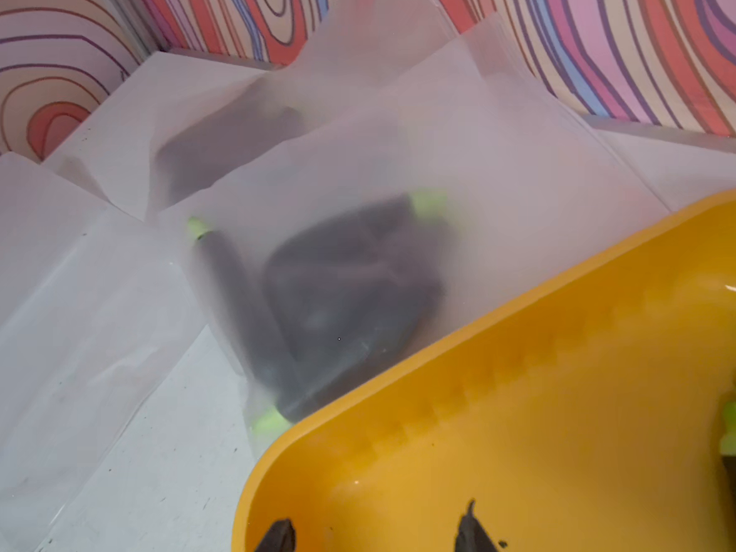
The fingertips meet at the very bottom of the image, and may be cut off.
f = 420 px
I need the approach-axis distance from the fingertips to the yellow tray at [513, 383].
About 6.4 inches.
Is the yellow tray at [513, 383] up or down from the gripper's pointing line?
Down.
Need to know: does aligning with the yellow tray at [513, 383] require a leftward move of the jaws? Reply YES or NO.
NO.
